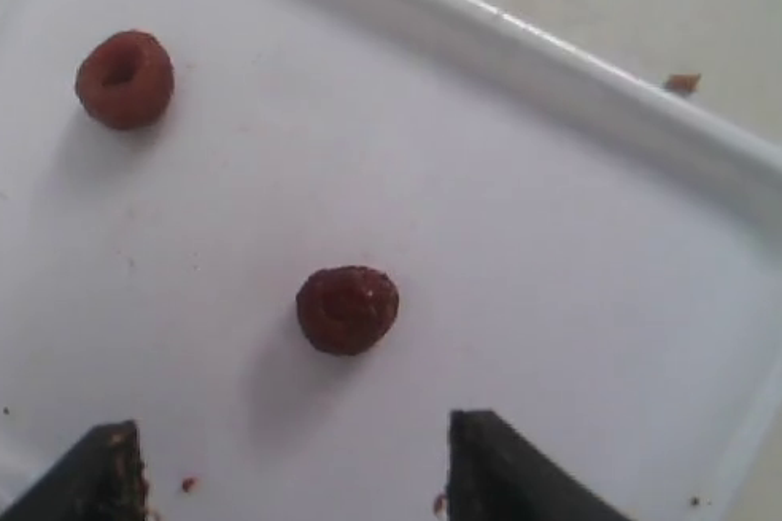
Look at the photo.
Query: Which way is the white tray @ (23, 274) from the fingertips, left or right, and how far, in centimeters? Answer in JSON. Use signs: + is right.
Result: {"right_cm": -8.0}
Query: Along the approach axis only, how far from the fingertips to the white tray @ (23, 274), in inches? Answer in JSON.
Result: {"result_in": 4.8}
